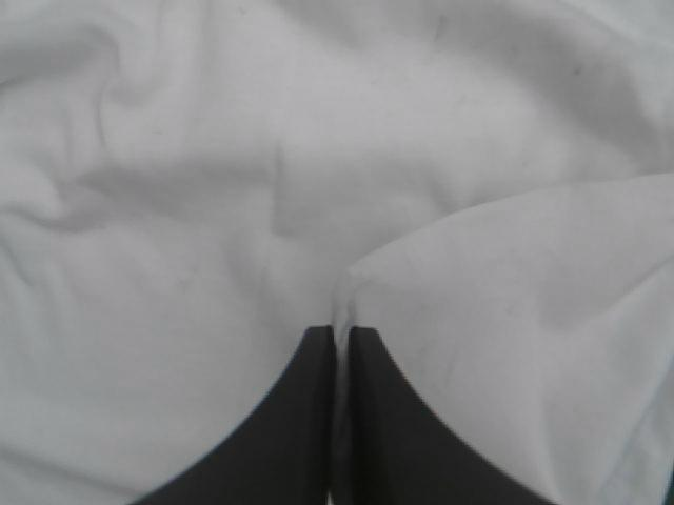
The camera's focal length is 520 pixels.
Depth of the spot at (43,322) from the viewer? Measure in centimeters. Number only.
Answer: 24.0
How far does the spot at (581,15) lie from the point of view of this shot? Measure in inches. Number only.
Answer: 5.9
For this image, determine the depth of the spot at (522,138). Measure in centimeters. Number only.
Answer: 16.4
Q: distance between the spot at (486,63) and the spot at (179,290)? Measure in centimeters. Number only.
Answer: 14.4
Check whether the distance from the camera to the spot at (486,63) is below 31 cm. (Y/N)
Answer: Y
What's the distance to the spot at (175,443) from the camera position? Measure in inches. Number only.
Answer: 8.8
